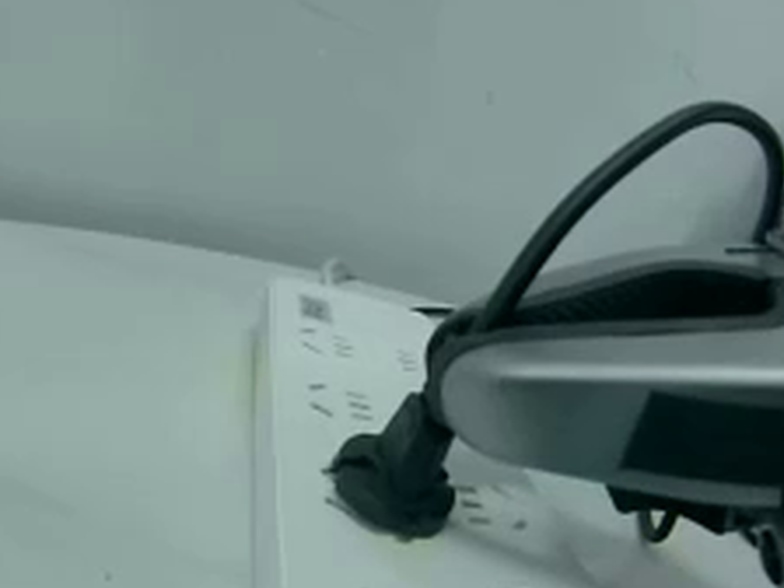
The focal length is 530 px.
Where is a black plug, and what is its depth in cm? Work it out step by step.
Location: (393, 484)
Endpoints: (353, 514), (450, 445)
Size in pixels = √((450 - 353)² + (514 - 445)²) = 119 px
Physical size ≈ 2.8 cm
Distance = focal length · physical size / size in pixels = 530 · 2.8 / 119 = 12.5 cm
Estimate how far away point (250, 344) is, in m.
0.260
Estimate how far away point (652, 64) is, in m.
0.506
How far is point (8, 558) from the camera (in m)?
0.118
